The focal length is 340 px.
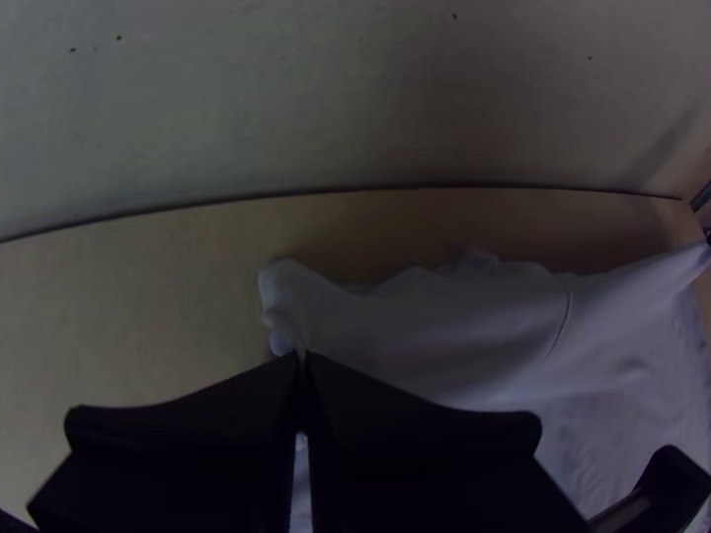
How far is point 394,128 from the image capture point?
243 millimetres

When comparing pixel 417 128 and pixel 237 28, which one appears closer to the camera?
pixel 237 28

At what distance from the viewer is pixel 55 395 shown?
0.485 feet

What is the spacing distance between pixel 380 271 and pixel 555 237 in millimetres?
205

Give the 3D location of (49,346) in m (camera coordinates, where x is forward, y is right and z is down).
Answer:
(0.160, -0.208, 0.057)

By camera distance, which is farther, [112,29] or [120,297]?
[120,297]

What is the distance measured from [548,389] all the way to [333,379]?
19.2 centimetres

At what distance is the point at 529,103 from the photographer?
237 millimetres

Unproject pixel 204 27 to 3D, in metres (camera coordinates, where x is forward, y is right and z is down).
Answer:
(0.138, -0.075, -0.132)

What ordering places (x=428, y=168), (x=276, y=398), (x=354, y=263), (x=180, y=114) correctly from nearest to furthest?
(x=276, y=398) → (x=180, y=114) → (x=354, y=263) → (x=428, y=168)

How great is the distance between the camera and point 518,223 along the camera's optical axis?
30.3cm

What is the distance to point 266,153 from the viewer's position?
23.4cm

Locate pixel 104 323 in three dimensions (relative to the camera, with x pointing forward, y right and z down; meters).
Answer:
(0.178, -0.163, 0.038)

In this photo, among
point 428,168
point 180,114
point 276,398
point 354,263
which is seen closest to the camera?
point 276,398

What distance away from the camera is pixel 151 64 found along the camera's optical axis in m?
0.145

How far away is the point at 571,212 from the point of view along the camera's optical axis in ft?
1.098

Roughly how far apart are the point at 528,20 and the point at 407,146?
14.6 cm

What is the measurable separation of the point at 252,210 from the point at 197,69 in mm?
110

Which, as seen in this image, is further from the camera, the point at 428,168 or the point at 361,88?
the point at 428,168

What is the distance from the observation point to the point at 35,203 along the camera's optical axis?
7.39 inches

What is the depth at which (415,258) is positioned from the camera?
25.1cm

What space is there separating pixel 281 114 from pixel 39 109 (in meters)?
0.169

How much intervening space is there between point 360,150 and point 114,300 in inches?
8.33
